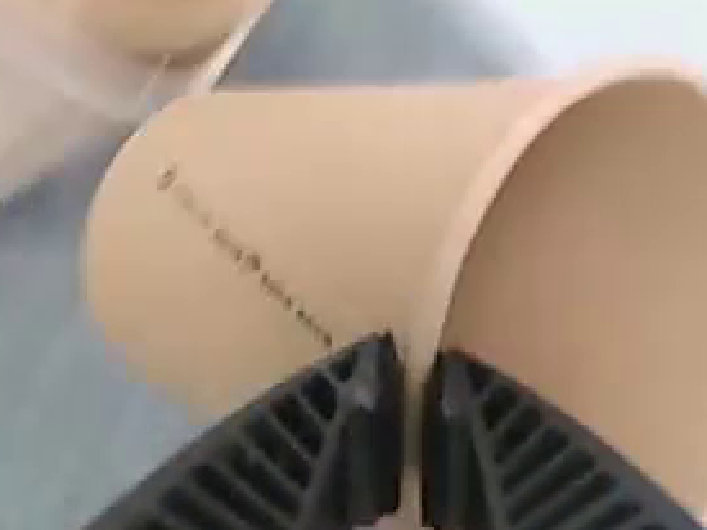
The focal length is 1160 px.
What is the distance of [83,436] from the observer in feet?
1.22

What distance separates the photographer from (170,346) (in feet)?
0.64

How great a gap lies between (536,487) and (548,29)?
1.380ft

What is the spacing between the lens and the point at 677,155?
0.607 ft

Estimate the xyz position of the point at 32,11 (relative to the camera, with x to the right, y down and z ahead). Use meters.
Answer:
(-0.062, -0.049, 0.231)

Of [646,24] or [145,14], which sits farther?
[646,24]

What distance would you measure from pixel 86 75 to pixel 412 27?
0.978 feet

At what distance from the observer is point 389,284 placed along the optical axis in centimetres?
14.7

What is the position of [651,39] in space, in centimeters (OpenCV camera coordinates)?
(12.7, -9.6, 48.2)

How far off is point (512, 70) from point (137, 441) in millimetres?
249

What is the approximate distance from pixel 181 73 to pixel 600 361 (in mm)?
108

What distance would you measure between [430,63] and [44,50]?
0.30 meters

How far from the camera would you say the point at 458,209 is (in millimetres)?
139

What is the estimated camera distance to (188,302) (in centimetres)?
18.7

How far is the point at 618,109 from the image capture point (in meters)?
0.18

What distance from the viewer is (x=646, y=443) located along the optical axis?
0.20m

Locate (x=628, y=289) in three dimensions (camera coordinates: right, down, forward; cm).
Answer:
(4.9, 0.5, 20.2)

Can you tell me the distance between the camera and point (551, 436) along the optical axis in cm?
11.5

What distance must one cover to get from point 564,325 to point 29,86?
0.12m
